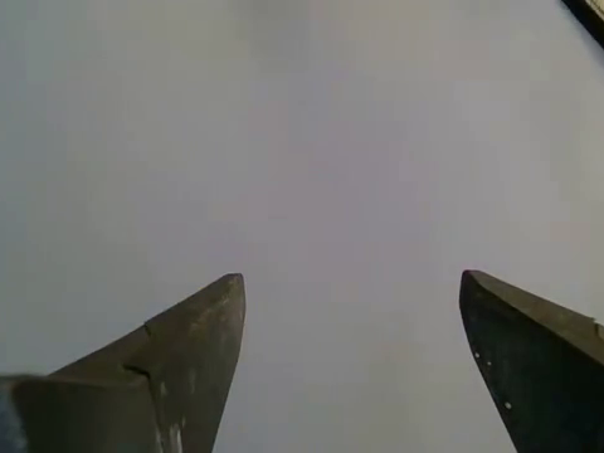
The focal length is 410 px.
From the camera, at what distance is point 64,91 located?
272mm

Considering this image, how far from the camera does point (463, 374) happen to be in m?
0.233

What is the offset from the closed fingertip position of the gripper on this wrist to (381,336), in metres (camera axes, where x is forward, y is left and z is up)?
(0.125, -0.034, -0.044)

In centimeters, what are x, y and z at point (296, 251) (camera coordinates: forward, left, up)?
(24.9, 0.3, -1.5)

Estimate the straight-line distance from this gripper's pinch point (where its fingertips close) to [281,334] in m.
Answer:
0.123

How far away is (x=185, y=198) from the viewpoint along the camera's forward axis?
9.90 inches

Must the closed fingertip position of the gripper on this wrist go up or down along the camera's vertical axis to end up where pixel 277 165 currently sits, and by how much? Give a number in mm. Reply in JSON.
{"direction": "up", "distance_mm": 60}

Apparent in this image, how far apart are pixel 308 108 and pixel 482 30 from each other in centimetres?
23.8

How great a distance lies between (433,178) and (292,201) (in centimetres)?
11.1

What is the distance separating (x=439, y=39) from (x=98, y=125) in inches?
12.40

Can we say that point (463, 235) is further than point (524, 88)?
No

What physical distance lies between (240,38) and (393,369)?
0.274 metres

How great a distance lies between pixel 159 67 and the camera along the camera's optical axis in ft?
0.984

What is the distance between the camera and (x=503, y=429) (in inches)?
8.72

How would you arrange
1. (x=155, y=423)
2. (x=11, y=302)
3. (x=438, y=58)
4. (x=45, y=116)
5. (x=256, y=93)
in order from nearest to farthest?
(x=155, y=423) → (x=11, y=302) → (x=45, y=116) → (x=256, y=93) → (x=438, y=58)

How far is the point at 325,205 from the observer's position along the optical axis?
0.885 ft

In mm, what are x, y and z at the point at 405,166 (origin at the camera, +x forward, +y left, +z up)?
(301, -77, 44)

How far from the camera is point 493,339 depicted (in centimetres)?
8.9

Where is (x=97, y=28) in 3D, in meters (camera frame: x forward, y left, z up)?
(0.307, 0.153, 0.148)

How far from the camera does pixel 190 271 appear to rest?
0.753ft

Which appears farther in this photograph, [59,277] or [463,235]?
[463,235]

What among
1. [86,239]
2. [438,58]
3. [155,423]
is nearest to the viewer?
[155,423]

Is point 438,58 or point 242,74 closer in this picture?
point 242,74

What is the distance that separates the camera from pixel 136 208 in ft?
0.793

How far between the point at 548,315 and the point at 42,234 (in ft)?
0.780

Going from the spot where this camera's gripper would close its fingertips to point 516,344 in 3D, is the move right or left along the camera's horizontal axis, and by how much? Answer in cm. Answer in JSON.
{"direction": "right", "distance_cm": 3.1}
